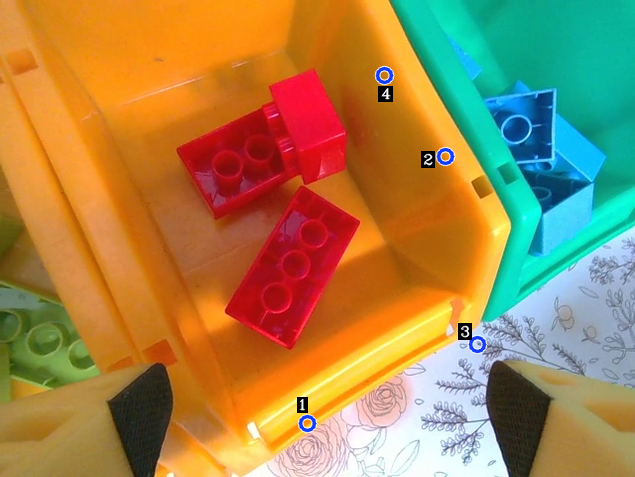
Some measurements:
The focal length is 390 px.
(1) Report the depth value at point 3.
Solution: ~20.7 cm
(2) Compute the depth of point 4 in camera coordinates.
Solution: ~14.0 cm
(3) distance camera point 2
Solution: ~13.2 cm
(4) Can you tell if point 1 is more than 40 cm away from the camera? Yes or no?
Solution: no
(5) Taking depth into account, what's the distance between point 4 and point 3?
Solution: ~14.7 cm
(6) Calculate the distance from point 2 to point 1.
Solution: ~11.1 cm
